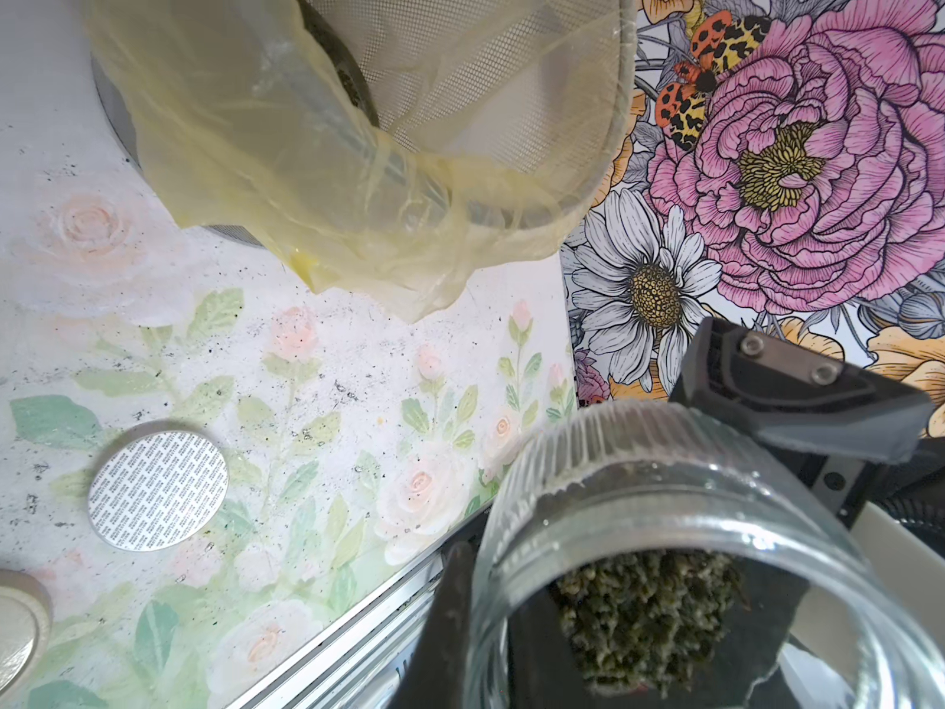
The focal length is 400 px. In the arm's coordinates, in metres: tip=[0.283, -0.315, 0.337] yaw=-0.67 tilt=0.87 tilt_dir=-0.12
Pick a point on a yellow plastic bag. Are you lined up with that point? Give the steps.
Yellow plastic bag: pixel (445, 193)
Spot straight below the gripper: (210, 393)
Error right in the picture ≈ 0.021 m
Error up in the picture ≈ 0.096 m
Picture right, in the arm's axes = (cos(yaw), sin(yaw)) = (cos(-0.67), sin(-0.67)) = (0.784, -0.621)
Picture up, in the arm's axes = (-sin(yaw), cos(yaw)) = (0.621, 0.784)
Move = error right · picture right + error up · picture up = 0.021 · (0.784, -0.621) + 0.096 · (0.621, 0.784) = (0.076, 0.062) m
Target = tip + move = (0.283, -0.315) + (0.076, 0.062) = (0.359, -0.253) m
Distance to move = √(0.076² + 0.062²) = 0.098 m
Lined up (within 0.02 m)? 0.098 ≥ 0.02, so no
